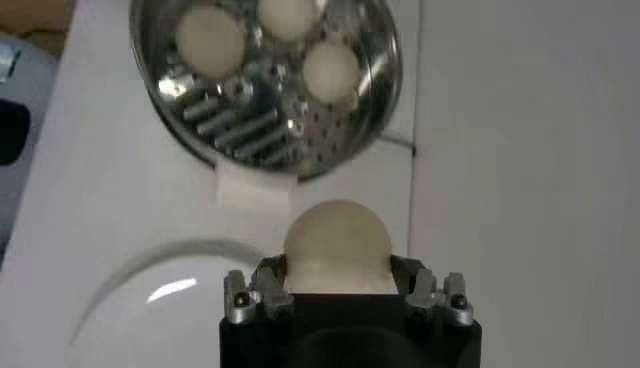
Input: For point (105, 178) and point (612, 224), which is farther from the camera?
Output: point (105, 178)
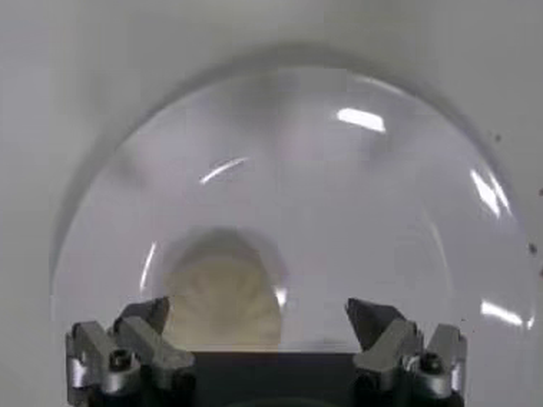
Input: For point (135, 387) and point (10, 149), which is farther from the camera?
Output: point (10, 149)
